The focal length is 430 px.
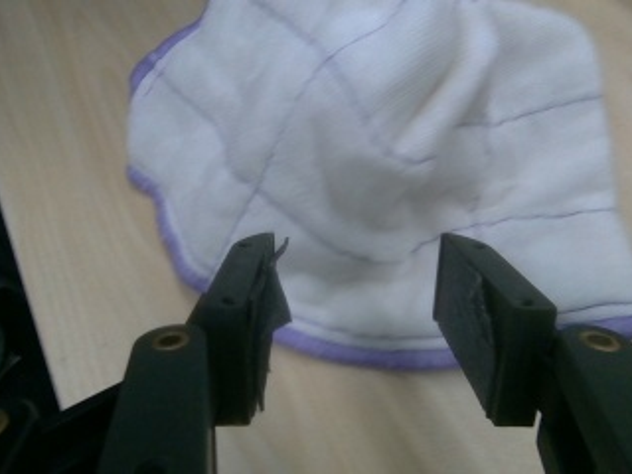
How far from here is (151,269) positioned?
16.7cm

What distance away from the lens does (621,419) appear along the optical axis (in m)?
0.051

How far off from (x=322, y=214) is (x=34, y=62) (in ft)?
0.625

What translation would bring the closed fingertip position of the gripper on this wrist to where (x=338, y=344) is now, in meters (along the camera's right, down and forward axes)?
(-0.001, 0.030, 0.035)

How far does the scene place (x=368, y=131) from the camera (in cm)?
13.2

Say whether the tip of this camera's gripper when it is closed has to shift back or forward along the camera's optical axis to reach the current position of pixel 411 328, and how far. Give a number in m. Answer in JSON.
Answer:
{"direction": "forward", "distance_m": 0.032}

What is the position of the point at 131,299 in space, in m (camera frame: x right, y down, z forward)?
(-0.070, 0.024, 0.163)

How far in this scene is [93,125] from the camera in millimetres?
201

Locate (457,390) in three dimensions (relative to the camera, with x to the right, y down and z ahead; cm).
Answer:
(4.5, 4.9, 13.7)

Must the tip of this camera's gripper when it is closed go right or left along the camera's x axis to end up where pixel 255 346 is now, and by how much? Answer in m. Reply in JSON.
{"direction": "left", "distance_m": 0.020}

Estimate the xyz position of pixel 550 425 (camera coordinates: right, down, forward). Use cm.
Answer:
(3.7, 3.0, 6.7)

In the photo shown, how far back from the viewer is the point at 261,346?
3.22 inches

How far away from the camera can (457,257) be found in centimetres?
9.2

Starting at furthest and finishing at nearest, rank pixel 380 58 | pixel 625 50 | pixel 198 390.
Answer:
pixel 625 50 > pixel 380 58 > pixel 198 390

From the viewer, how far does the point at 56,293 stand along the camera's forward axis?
168mm

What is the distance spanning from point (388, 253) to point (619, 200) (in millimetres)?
91

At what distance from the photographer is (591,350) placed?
0.207 feet

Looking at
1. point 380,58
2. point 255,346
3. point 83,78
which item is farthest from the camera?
point 83,78

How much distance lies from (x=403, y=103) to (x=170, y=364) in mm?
104

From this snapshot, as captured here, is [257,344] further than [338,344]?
No

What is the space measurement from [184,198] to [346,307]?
77 millimetres

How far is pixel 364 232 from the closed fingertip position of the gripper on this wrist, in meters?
0.031

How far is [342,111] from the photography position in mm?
132

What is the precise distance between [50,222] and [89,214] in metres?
0.017

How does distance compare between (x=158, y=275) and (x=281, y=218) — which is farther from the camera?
(x=158, y=275)

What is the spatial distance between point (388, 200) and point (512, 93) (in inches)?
2.92

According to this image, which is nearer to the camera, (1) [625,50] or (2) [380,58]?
(2) [380,58]
